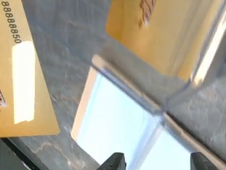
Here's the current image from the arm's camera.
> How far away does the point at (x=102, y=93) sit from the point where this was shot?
Roughly 288 millimetres
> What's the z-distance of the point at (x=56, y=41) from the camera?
Roughly 316 millimetres
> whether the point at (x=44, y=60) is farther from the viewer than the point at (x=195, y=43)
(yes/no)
Yes
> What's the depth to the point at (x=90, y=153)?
Roughly 328 millimetres
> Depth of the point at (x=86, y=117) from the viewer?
Roughly 315 millimetres
